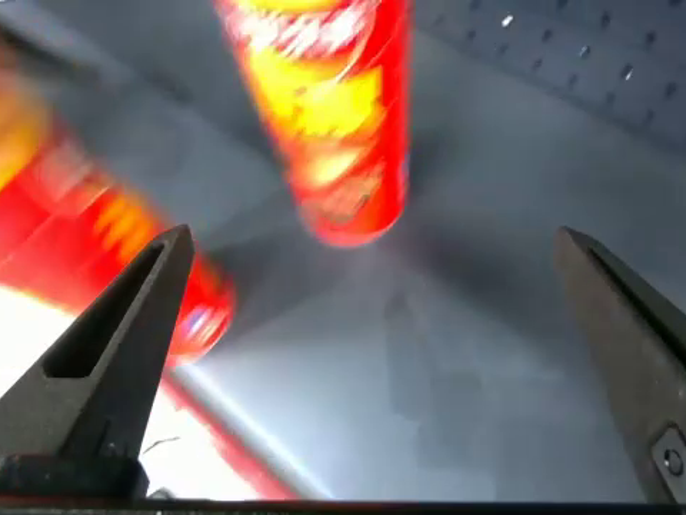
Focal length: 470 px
Question: Need depth of the surface at (496, 422) from the camera.
Options: 16 centimetres | 11 centimetres | 23 centimetres
Answer: 23 centimetres

Question: Less than 10 centimetres between the lens and the surface at (353, 95)?
Options: Yes | No
Answer: No

Question: Tell me: the surface at (379, 202) or the surface at (596, 146), which is nearer the camera?
Options: the surface at (596, 146) | the surface at (379, 202)
Answer: the surface at (379, 202)

Question: Taking depth into account, what's the distance between the surface at (379, 202) and the surface at (353, 95)?
Options: 6 centimetres | 8 centimetres | 12 centimetres
Answer: 8 centimetres

Question: Compute the depth of the surface at (55, 276) in camera coordinates.
Options: 8 centimetres | 4 centimetres | 2 centimetres | 14 centimetres
Answer: 14 centimetres

